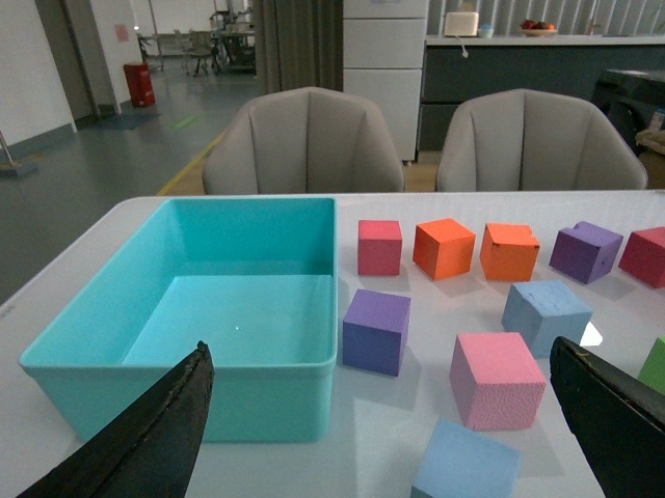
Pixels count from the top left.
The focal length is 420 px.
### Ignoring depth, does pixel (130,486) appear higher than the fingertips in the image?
no

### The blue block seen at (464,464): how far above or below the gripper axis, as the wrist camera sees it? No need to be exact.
191 millimetres down

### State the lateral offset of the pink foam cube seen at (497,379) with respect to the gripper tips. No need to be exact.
126 millimetres to the right

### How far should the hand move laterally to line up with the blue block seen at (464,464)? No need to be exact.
80 millimetres to the right

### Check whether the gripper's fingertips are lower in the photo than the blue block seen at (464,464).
no

